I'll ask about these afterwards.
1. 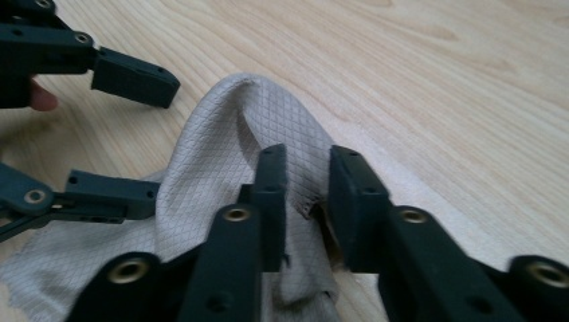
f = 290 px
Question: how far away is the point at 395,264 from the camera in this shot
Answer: 0.064 meters

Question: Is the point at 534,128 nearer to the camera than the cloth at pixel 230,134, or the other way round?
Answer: the cloth at pixel 230,134

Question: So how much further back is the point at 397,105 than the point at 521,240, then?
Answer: 0.039 meters

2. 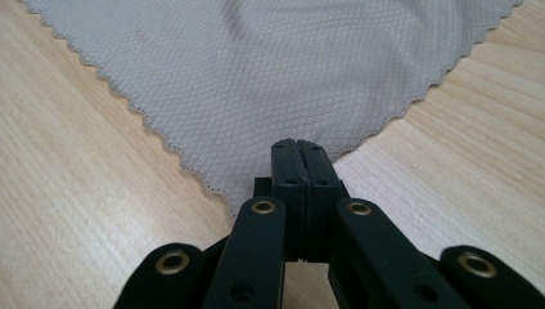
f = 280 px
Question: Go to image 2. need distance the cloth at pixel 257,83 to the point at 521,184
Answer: 0.119 meters

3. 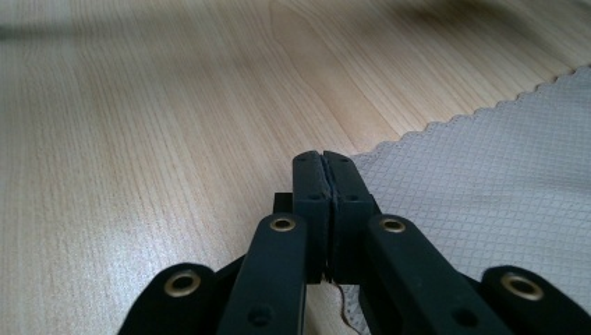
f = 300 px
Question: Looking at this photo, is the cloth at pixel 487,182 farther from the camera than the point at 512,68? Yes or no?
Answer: no

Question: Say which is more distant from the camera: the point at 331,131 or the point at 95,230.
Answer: the point at 331,131

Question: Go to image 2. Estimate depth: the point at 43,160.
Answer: 0.118 meters

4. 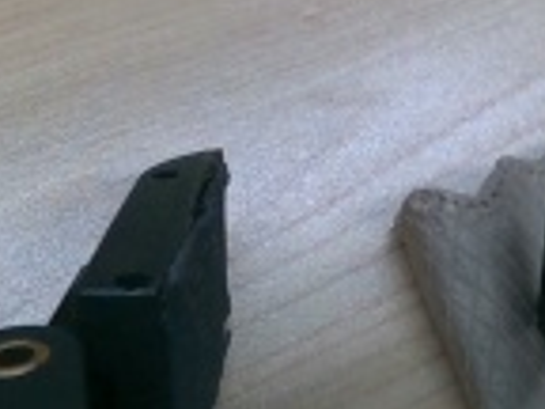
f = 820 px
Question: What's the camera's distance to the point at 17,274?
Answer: 0.111 meters

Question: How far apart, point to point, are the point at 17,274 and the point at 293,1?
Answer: 0.059 meters

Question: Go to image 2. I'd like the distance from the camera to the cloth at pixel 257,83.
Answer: 0.133 meters

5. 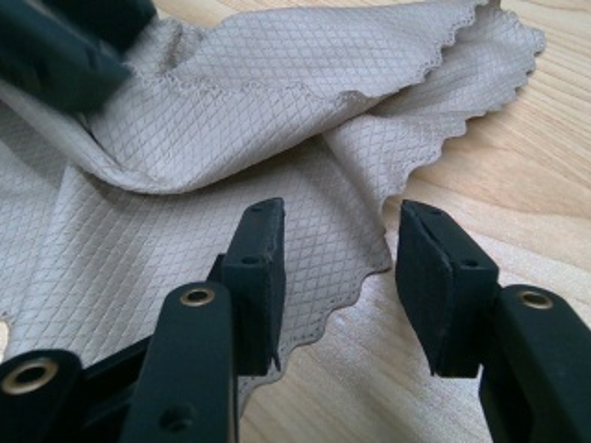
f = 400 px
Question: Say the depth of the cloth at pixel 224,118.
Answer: 0.101 meters

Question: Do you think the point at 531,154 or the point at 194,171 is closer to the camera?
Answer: the point at 194,171

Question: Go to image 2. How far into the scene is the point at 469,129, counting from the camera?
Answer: 0.122 meters

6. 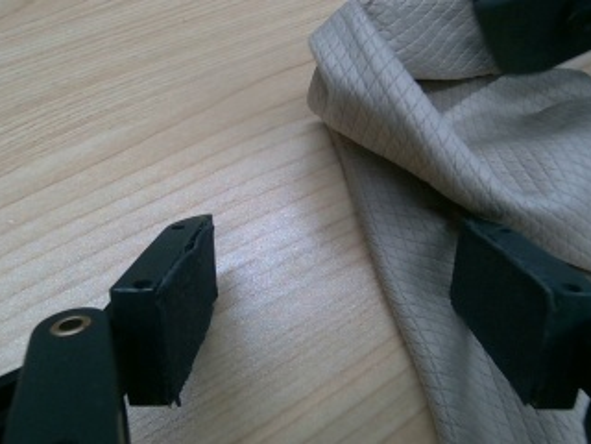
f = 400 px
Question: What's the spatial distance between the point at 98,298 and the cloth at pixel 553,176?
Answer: 0.114 meters

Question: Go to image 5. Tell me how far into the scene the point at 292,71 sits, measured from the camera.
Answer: 0.108 meters

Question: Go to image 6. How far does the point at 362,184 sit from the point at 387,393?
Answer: 0.058 meters

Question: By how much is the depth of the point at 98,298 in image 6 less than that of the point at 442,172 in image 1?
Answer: 0.033 meters

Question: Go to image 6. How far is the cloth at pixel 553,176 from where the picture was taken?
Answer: 0.086 meters

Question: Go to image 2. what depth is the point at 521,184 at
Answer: 0.112 meters

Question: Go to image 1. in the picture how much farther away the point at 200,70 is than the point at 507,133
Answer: 0.039 meters

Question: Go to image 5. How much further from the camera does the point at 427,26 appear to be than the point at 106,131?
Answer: 0.027 meters

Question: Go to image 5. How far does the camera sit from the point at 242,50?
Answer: 0.105 meters

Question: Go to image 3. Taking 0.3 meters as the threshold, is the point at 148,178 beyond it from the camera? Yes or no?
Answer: no

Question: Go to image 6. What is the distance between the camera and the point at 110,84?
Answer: 0.147 meters

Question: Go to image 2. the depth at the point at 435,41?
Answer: 0.144 meters

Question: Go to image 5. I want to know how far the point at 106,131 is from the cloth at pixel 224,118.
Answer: 0.031 meters

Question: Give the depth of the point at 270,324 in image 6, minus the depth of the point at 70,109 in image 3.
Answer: -0.022 meters

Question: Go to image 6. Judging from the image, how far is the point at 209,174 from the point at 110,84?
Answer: 0.058 meters

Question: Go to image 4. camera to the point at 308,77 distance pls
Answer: 0.124 meters

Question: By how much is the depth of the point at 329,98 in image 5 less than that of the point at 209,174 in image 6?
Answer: 0.027 meters

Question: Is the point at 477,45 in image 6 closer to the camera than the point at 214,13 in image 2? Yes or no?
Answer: yes

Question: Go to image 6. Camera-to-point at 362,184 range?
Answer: 0.120 meters

